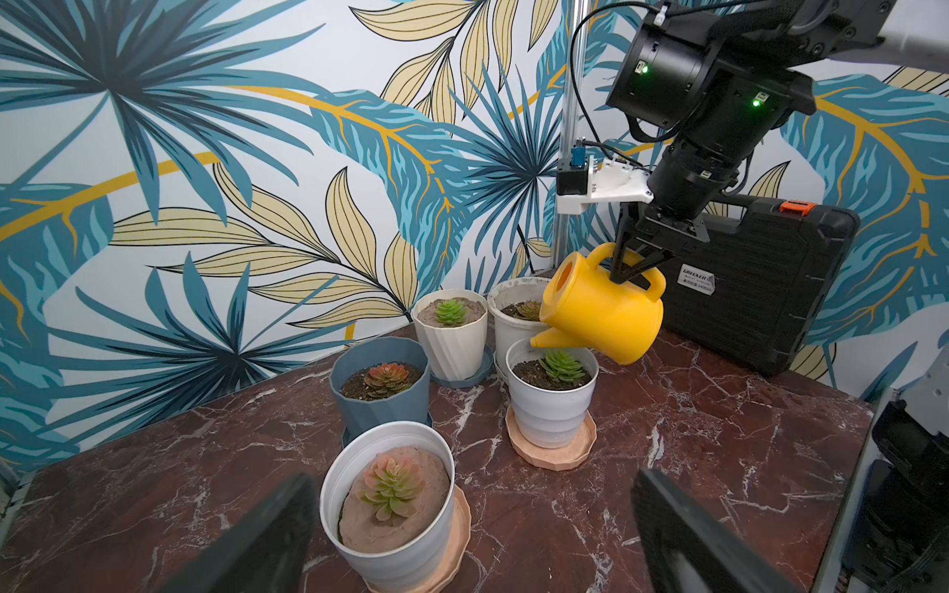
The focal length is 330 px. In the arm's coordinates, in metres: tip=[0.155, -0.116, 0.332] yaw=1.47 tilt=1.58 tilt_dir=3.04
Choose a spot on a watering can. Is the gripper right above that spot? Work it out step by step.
Watering can: at (601, 313)
Going straight down, the gripper lands: below the picture
Gap right in the picture ≈ 0.151 m
Gap up in the picture ≈ 0.276 m
Picture right, in the arm's axes = (cos(yaw), sin(yaw)) = (cos(1.47), sin(1.47)) = (0.101, 0.995)
Picture up, in the arm's axes = (-sin(yaw), cos(yaw)) = (-0.995, 0.101)
Move = gap right * picture right + gap up * picture up = 0.151 * (0.101, 0.995) + 0.276 * (-0.995, 0.101) = (-0.259, 0.178) m
Goal = tip + move = (0.155, -0.116) + (-0.259, 0.178) = (-0.104, 0.062) m
Length of the move = sqrt((-0.259)^2 + 0.178^2) = 0.314 m
Lined up (within 0.02 m)? 0.314 >= 0.02, so no
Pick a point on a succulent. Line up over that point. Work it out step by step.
Succulent: at (562, 366)
Going straight down, the gripper lands: below the picture
Gap right in the picture ≈ 0.130 m
Gap up in the picture ≈ 0.324 m
Picture right, in the arm's axes = (cos(yaw), sin(yaw)) = (cos(1.47), sin(1.47)) = (0.101, 0.995)
Picture up, in the arm's axes = (-sin(yaw), cos(yaw)) = (-0.995, 0.101)
Move = gap right * picture right + gap up * picture up = 0.130 * (0.101, 0.995) + 0.324 * (-0.995, 0.101) = (-0.309, 0.162) m
Goal = tip + move = (0.155, -0.116) + (-0.309, 0.162) = (-0.154, 0.046) m
Length of the move = sqrt((-0.309)^2 + 0.162^2) = 0.349 m
Lined up to begin with (within 0.02 m)? 0.349 >= 0.02, so no
